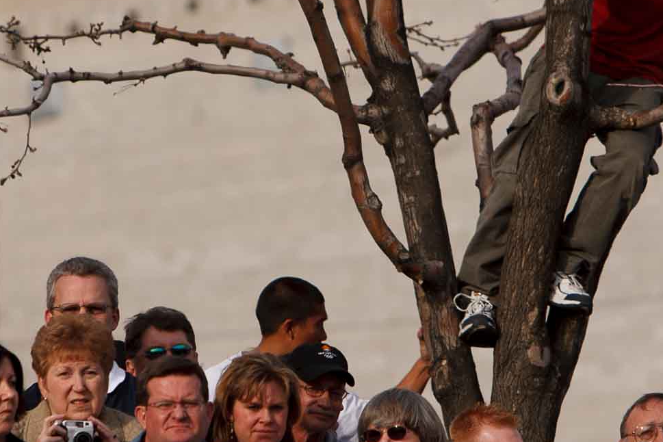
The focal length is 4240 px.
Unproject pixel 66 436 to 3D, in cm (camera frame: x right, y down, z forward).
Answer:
(-103, 84, 1646)

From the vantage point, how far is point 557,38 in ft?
55.7

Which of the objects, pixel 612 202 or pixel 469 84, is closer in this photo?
pixel 612 202

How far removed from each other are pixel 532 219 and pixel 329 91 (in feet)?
4.55

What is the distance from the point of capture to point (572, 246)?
1763 centimetres

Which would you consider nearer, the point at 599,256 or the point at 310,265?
the point at 599,256

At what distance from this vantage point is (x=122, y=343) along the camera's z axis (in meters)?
19.1

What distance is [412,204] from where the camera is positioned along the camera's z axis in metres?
18.2

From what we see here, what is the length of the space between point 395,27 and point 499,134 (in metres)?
23.1

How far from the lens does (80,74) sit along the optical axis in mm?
18079

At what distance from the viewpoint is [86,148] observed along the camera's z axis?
44718 mm

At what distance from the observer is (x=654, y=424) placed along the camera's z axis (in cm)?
1734

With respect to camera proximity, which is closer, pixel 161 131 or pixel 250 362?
pixel 250 362

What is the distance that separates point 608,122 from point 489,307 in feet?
3.10

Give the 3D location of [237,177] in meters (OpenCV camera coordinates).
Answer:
(-0.95, -0.44, 42.91)

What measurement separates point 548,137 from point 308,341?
7.75 feet

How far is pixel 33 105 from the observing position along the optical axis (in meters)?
17.8

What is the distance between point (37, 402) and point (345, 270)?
937 inches

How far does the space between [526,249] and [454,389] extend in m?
1.15

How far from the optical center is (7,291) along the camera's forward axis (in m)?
45.2

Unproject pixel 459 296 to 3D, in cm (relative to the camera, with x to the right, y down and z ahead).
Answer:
(54, 32, 1797)
